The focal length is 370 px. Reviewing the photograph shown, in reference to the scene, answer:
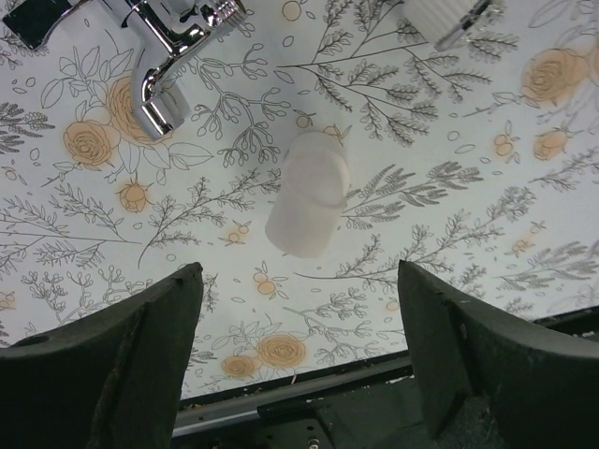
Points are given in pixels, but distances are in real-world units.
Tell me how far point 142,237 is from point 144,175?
0.147 feet

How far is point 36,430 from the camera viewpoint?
6.1 cm

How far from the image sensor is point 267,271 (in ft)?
0.84

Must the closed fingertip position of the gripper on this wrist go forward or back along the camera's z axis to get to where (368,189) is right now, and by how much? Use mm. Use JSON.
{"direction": "forward", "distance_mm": 76}

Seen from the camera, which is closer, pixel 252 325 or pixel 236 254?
pixel 236 254

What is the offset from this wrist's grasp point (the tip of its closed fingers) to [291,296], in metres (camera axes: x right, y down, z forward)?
(-0.008, 0.032, 0.117)

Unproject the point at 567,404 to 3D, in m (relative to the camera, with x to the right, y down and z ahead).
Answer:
(0.041, 0.028, 0.057)

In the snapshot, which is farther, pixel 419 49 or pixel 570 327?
pixel 570 327

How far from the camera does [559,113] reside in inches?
7.95

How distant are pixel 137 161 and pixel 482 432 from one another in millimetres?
213

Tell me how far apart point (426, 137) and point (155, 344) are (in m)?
0.17

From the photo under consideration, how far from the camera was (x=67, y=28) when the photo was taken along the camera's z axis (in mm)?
183

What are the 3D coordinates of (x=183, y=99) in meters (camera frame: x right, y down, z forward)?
(-0.066, -0.069, 0.200)

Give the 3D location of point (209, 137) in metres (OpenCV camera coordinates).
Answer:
(-0.055, -0.050, 0.210)

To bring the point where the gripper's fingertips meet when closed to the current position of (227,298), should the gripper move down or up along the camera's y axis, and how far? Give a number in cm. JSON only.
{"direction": "down", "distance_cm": 3.4}

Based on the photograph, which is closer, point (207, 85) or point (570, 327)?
point (207, 85)

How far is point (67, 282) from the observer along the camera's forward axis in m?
0.26

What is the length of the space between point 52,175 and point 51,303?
0.355 ft

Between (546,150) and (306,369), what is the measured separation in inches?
9.25

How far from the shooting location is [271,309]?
0.27 metres

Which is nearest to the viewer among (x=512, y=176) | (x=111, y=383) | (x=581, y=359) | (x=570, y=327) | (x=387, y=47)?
(x=581, y=359)

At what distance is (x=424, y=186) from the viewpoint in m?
0.22

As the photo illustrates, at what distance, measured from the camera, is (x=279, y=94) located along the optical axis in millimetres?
199

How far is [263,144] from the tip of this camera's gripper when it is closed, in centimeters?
9.4

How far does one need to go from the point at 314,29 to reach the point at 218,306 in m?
0.19

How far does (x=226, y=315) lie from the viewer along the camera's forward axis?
0.28 meters

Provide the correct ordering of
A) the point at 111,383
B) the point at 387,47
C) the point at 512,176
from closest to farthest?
the point at 111,383 → the point at 387,47 → the point at 512,176
